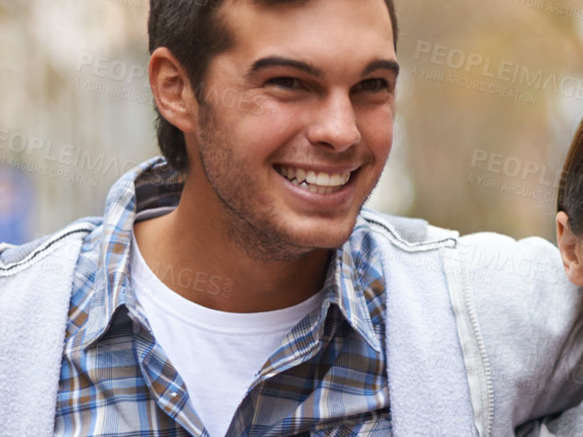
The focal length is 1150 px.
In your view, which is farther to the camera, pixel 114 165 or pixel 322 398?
pixel 114 165

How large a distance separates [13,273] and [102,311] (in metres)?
0.20

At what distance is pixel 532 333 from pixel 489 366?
118 mm

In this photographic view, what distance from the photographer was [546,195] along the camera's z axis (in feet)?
38.2

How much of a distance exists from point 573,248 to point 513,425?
0.39 m

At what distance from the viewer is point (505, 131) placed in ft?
99.6

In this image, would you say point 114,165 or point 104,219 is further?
point 114,165

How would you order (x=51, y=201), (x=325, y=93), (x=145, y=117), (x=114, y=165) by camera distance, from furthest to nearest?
(x=51, y=201) → (x=145, y=117) → (x=114, y=165) → (x=325, y=93)

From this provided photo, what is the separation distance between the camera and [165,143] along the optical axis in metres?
2.58

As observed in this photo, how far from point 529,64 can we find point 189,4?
21869 mm

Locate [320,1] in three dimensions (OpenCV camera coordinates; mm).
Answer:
(58, -416, 2238)

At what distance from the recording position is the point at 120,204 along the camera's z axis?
255 cm

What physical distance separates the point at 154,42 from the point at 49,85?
26.3 meters

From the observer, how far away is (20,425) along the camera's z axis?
223cm

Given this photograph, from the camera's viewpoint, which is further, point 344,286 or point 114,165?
point 114,165

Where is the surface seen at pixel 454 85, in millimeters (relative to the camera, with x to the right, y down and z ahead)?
(3580, -2943, 25168)

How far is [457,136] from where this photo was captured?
3062 cm

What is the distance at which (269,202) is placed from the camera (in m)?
2.22

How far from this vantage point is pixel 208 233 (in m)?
2.41

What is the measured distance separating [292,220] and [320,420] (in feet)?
1.30

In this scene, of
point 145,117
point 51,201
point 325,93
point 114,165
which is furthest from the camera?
point 51,201

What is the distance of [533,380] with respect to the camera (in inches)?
90.9

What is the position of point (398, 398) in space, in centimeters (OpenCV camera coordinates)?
(21, 35, 223)
